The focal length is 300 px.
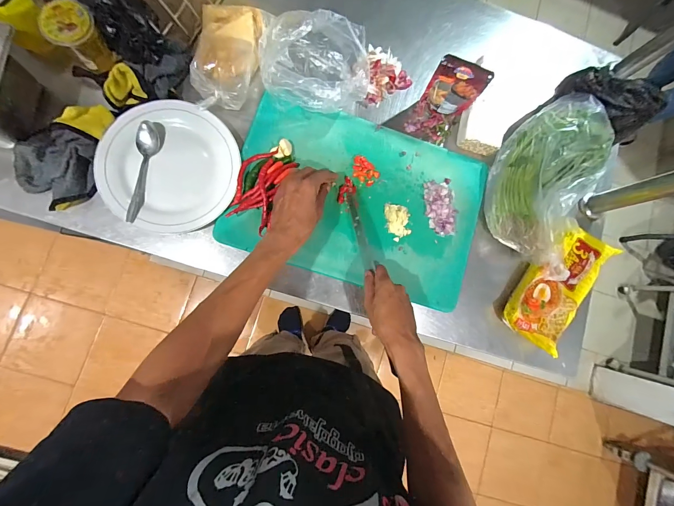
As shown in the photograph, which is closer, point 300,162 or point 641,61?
point 300,162

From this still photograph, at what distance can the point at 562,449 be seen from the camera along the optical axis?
145.1 centimetres

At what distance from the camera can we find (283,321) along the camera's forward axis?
4.350 ft

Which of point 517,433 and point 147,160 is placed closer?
point 147,160

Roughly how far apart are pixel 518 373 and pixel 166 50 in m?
1.758

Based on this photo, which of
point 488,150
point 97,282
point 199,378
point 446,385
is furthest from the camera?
point 446,385

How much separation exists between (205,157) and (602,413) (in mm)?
2049

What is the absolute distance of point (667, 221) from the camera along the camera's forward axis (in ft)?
5.321

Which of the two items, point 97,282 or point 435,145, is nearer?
point 435,145

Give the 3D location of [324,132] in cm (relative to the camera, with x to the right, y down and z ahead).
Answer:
(-2.2, -22.0, 55.4)

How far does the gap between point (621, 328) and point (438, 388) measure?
1.015 meters

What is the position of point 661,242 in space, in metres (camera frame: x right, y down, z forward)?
(1.653, -0.055, 1.552)

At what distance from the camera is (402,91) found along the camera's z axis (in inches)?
23.37

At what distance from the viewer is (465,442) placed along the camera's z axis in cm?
139.5

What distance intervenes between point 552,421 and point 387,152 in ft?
5.328

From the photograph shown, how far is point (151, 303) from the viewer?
4.165 ft

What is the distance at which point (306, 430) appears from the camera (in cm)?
33.6

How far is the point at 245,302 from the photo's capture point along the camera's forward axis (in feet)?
1.246

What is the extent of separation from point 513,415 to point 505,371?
8.00 inches

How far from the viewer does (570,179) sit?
55.7cm

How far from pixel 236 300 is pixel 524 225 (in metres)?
0.475

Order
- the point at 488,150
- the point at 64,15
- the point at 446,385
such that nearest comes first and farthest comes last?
the point at 64,15 < the point at 488,150 < the point at 446,385

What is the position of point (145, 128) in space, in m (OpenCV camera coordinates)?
(-0.305, -0.198, 0.486)
